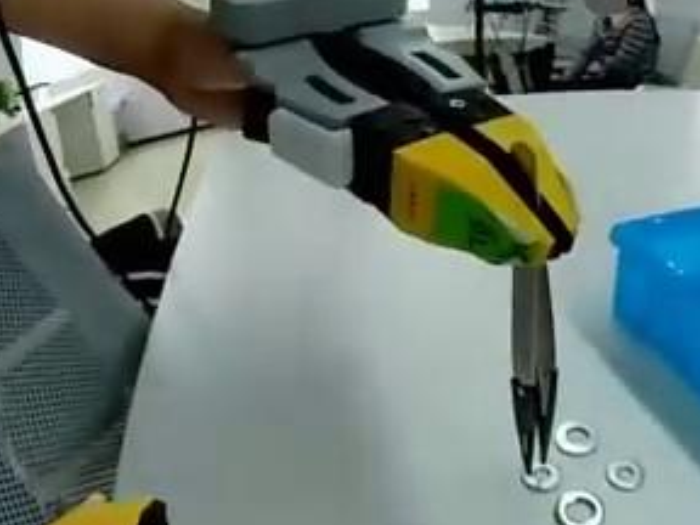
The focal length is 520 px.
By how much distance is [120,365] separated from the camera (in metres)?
0.297

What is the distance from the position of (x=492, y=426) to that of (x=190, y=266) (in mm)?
270

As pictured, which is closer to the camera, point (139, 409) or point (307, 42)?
point (307, 42)

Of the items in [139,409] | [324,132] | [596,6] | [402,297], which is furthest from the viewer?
[596,6]

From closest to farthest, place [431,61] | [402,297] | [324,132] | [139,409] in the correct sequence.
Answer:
1. [324,132]
2. [431,61]
3. [139,409]
4. [402,297]

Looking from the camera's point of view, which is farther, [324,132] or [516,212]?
[324,132]

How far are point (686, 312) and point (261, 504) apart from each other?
20.4cm

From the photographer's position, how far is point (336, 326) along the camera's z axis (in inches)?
11.51

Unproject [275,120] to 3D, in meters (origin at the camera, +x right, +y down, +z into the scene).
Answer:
(-0.025, -0.046, 0.162)

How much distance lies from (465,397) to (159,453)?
14.8 centimetres

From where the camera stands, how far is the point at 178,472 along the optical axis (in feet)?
0.684

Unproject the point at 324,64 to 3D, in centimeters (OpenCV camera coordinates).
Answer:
(-1.1, -7.1, 17.6)

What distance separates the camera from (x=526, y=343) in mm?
149

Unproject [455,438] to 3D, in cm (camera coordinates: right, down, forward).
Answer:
(4.3, 7.5, 20.5)

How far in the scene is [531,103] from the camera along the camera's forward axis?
772mm

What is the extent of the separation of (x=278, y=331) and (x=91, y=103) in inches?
164.34

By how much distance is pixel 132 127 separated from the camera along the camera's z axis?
171.08 inches

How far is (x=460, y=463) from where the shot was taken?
7.58 inches

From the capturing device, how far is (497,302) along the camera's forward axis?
28.9 centimetres

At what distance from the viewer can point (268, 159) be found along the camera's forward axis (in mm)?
634

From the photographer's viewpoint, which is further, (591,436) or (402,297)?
(402,297)

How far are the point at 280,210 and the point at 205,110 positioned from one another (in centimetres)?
23.4

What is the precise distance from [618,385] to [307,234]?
266 mm
